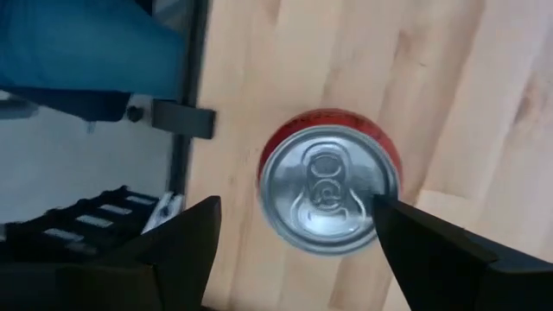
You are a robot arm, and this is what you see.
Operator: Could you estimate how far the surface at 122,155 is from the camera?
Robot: 1.014 m
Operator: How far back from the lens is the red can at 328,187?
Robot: 0.105 m
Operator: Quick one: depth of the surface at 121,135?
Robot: 1.000 m
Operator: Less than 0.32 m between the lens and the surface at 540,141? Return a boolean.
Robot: true
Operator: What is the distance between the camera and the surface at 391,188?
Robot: 0.103 m
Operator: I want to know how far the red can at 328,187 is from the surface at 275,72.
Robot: 0.143 m
